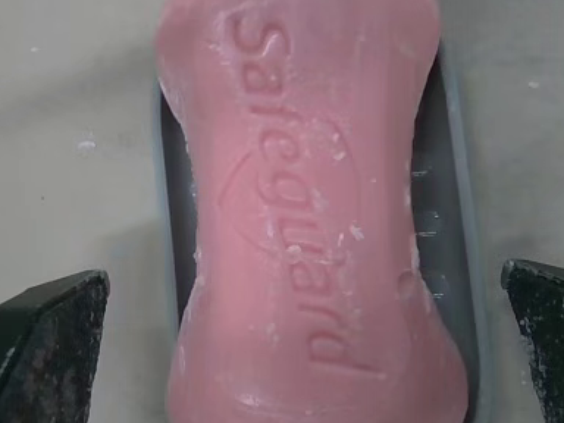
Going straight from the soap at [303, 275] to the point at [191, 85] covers 3.4 cm.
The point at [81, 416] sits 8.6 cm from the camera.
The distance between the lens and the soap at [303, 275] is 8.2 cm.
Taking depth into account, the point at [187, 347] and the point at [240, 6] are 5.2 cm apart.
